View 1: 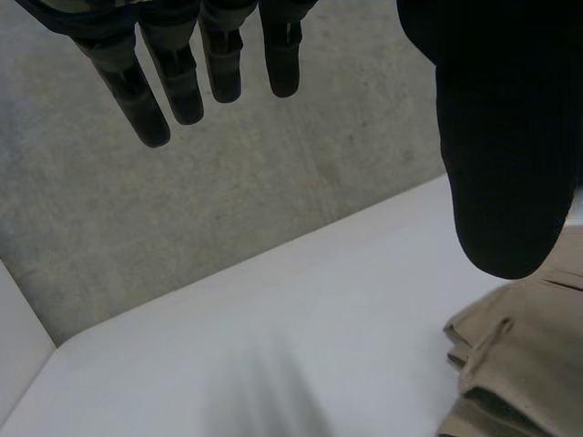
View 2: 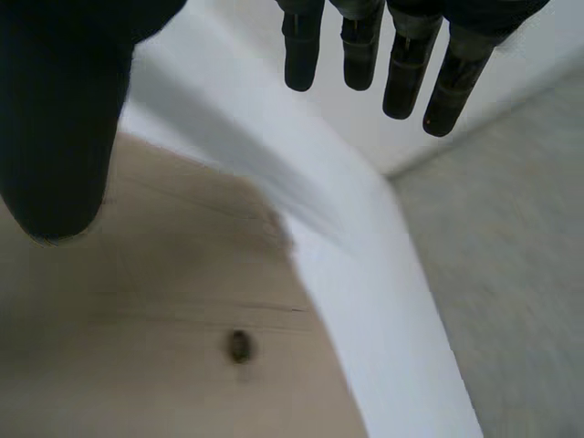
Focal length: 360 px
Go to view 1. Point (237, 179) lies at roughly 68.1 cm from the camera.
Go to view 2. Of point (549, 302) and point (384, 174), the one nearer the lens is point (549, 302).
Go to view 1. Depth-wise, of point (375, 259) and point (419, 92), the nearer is point (375, 259).
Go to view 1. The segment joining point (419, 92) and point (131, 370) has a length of 72.5 cm.
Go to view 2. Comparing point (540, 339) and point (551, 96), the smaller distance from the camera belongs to point (540, 339).
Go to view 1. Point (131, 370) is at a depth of 47.2 cm.
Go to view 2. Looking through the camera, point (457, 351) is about 63.2 cm away.
